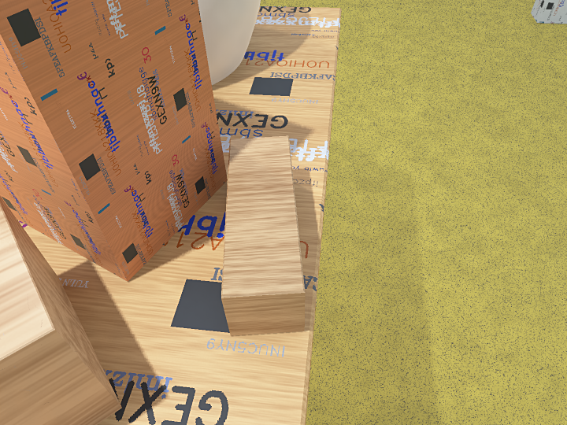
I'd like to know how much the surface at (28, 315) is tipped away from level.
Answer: 0 deg
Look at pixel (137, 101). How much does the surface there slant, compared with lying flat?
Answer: 90 deg
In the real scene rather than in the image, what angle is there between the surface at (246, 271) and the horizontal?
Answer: 0 deg
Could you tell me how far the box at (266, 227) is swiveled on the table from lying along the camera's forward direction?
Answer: 1 deg
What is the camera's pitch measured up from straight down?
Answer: 43 deg
